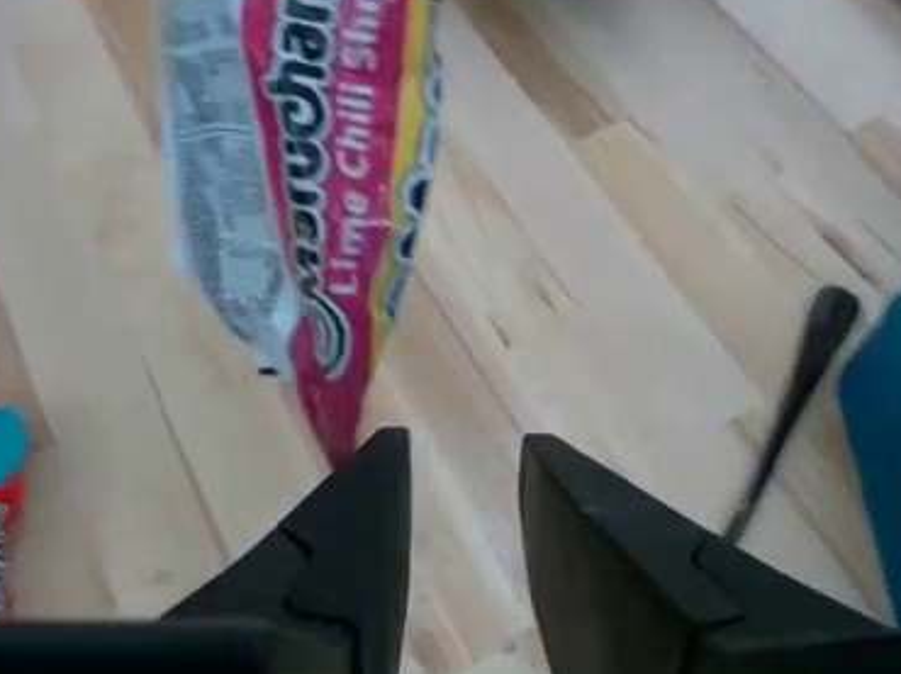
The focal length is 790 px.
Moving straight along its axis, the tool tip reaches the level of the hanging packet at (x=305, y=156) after 3.7 cm.
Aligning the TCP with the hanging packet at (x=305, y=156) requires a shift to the left.
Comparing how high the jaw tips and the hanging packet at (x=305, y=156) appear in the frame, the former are lower.
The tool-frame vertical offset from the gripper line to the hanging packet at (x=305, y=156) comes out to 3.7 cm up.
